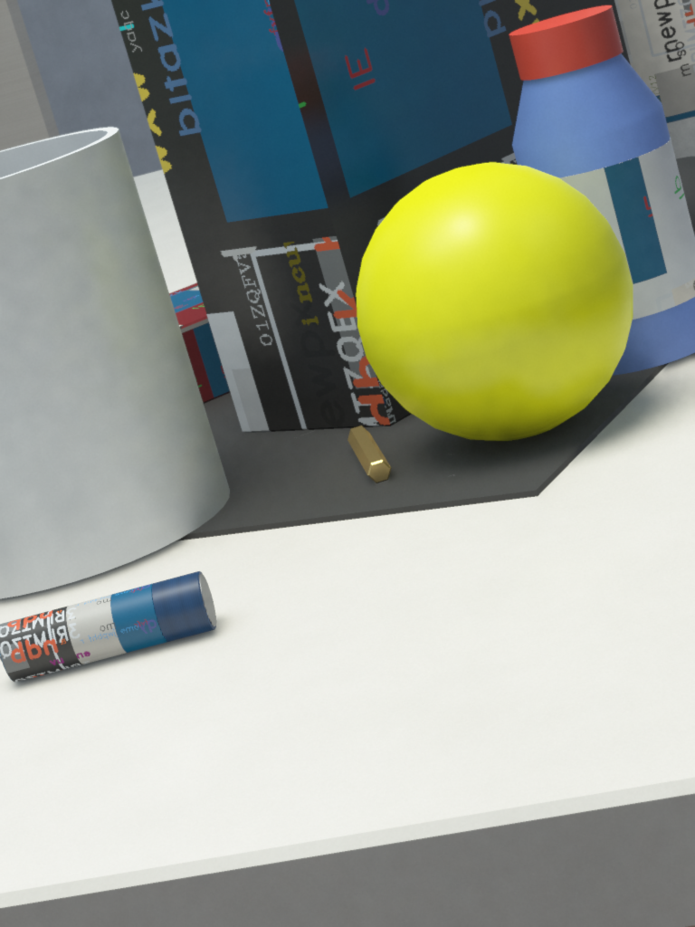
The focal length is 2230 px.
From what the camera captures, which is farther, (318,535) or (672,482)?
(318,535)

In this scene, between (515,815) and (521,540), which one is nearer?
(515,815)

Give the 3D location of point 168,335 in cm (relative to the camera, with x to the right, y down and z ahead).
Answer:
(-4.9, -3.5, 60.9)

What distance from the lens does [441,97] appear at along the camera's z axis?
674mm

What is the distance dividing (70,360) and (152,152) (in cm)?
419.9

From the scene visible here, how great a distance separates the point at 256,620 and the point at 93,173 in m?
0.137

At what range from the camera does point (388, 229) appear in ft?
1.913

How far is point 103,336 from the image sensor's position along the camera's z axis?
1.924ft

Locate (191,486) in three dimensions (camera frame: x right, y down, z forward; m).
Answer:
(-0.043, 0.006, 0.608)

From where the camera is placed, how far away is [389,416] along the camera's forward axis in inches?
25.78

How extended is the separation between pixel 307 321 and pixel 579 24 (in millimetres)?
118

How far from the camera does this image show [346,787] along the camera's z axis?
41.4 centimetres

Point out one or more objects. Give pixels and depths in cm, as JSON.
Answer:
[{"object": "bottle", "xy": [613, 165], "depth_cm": 62.1}]

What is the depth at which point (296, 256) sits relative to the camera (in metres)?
0.654

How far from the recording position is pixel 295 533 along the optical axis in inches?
22.96

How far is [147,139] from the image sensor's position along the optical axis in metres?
4.709

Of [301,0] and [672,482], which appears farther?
[301,0]

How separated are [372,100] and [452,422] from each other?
11.8 centimetres
